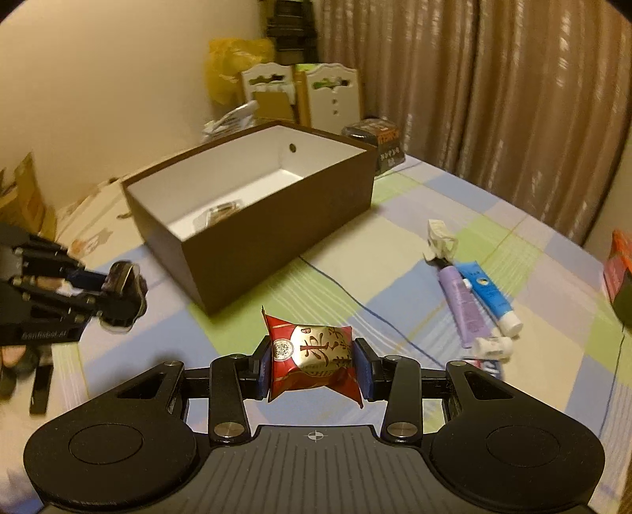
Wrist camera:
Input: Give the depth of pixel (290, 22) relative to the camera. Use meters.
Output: Depth: 1.432 m.
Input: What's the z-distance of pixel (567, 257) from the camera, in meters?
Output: The depth is 0.419 m.
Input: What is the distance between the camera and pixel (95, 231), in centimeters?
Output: 102.1 cm.
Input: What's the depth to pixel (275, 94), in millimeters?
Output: Depth: 1112 mm.
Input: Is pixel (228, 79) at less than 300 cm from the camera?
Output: Yep
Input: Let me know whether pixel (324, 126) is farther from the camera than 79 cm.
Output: Yep
